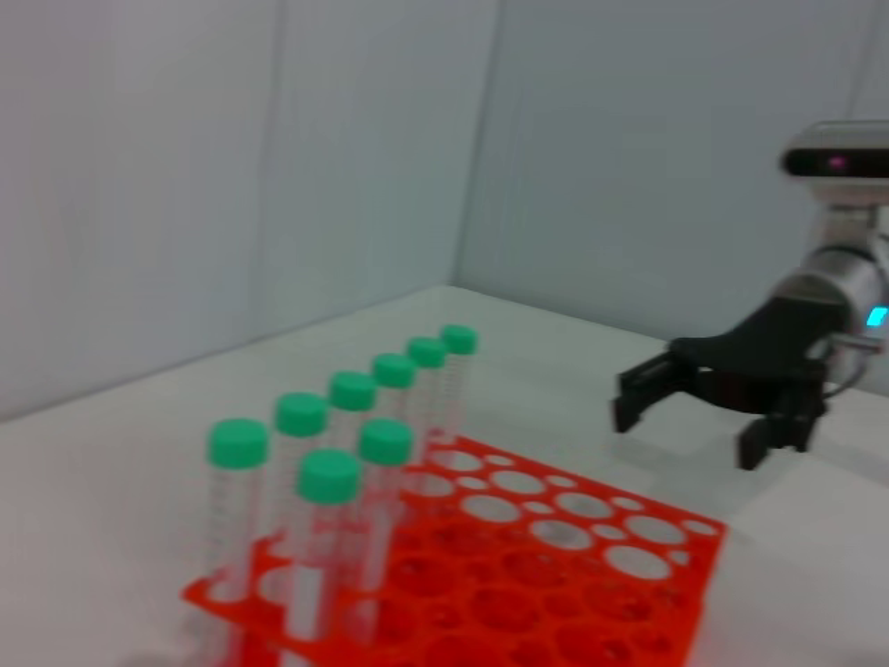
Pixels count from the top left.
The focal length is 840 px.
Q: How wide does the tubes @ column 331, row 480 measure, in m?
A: 0.019m
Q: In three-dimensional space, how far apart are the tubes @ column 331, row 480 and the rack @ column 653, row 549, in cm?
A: 18.8cm
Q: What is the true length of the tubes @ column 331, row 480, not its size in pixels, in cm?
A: 7.0cm
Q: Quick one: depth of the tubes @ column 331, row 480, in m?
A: 0.283m
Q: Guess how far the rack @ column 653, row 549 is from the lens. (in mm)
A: 400mm
